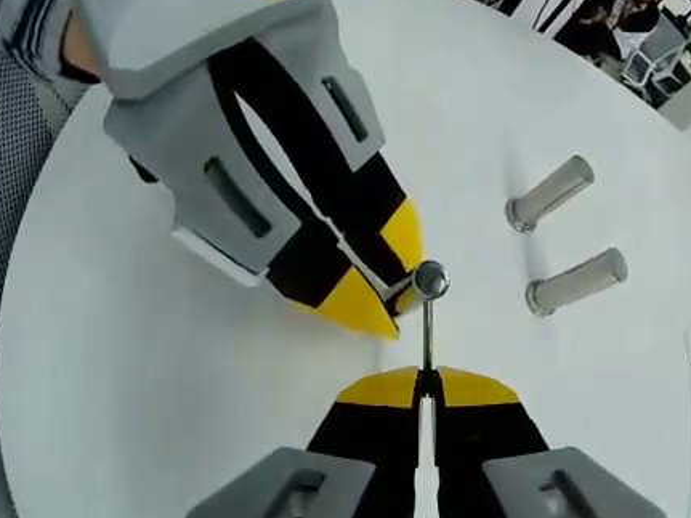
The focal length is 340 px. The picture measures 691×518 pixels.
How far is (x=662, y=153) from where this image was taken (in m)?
0.348

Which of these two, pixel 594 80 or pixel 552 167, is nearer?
pixel 552 167

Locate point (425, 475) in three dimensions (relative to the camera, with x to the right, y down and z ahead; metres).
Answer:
(0.034, 0.110, 0.142)

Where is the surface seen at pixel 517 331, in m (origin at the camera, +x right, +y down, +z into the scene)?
(0.100, 0.046, 0.181)

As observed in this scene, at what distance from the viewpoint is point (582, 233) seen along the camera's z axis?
0.223m

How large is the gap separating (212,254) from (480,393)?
0.279 feet

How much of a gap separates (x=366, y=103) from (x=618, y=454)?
0.285 metres

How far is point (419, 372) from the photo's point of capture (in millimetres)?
107

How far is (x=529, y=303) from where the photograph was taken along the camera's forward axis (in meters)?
0.188

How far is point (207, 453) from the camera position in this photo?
12.7 centimetres

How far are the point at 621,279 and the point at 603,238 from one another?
128 millimetres

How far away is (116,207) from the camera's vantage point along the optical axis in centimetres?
15.3

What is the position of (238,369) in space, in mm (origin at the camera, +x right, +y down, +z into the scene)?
(-50, 51, 144)

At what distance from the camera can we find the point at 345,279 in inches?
4.50

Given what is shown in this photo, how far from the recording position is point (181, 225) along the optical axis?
3.30 inches

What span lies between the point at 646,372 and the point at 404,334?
228 millimetres

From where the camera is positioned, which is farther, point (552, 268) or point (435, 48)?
point (435, 48)

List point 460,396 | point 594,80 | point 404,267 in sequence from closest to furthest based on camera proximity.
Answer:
1. point 460,396
2. point 404,267
3. point 594,80

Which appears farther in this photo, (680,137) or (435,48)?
(680,137)

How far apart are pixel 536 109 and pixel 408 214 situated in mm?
246

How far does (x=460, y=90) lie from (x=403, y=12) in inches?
4.86

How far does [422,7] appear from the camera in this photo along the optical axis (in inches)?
11.54

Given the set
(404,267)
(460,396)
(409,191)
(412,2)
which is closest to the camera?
(460,396)
